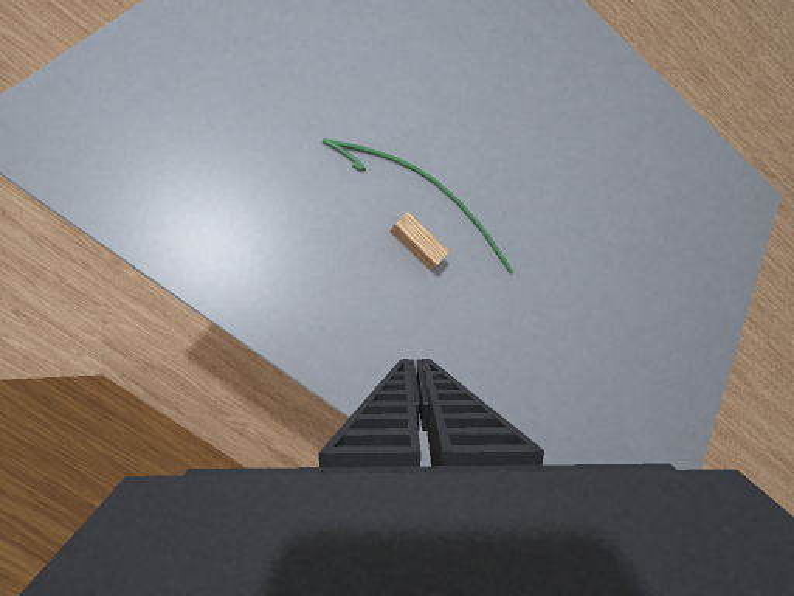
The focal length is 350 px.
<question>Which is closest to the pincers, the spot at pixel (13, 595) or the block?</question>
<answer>the block</answer>
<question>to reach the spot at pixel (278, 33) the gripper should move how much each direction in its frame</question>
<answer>left: 14.0 cm / up: 24.1 cm / forward: 34.9 cm</answer>
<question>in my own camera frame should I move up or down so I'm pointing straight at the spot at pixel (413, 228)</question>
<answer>up</answer>
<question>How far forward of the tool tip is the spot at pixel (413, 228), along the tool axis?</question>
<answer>25.2 cm</answer>
